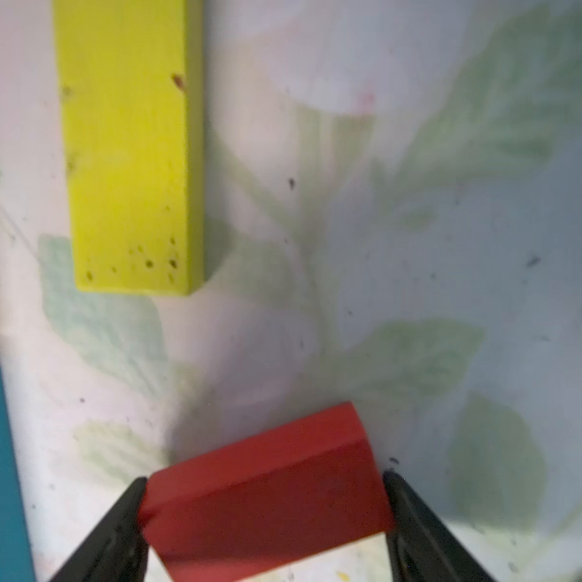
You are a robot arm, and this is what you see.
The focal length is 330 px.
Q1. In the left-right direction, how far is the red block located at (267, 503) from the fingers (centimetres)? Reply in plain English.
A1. Around 0.3 cm right.

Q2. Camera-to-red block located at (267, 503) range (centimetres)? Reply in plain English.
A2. 8.1 cm or so.

